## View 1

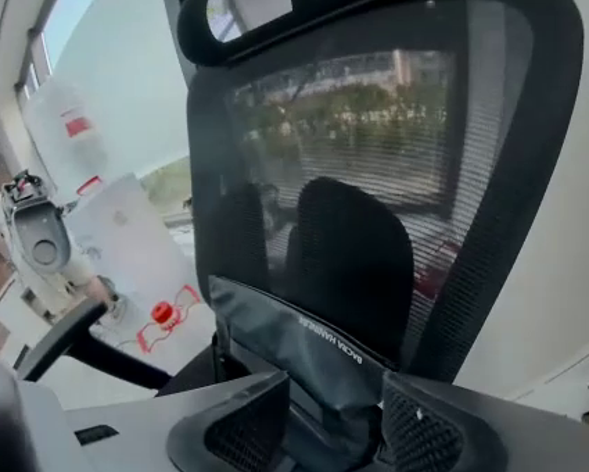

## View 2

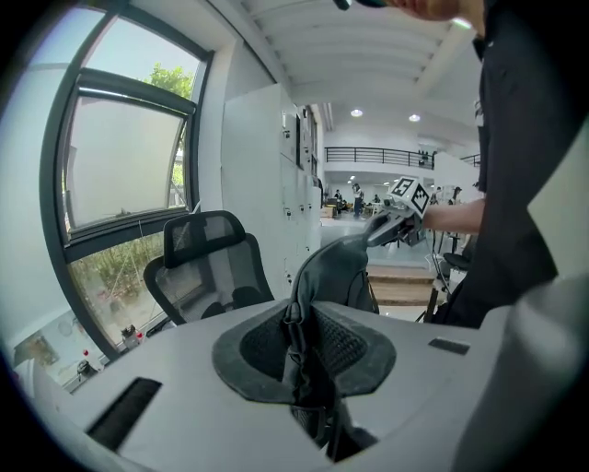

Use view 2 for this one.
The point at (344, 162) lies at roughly 608 cm from the camera.
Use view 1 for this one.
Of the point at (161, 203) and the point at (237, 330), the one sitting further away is the point at (161, 203).
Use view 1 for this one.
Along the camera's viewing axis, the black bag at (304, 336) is 22 cm out.
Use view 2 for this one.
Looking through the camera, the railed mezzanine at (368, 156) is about 564 cm away.
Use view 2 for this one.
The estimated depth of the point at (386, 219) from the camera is 31 cm.
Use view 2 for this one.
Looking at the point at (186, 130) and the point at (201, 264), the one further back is the point at (186, 130).
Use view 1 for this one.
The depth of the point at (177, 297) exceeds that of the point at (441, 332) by 52 cm.
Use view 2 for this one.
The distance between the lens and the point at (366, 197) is 651 cm.
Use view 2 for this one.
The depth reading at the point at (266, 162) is 69 cm.
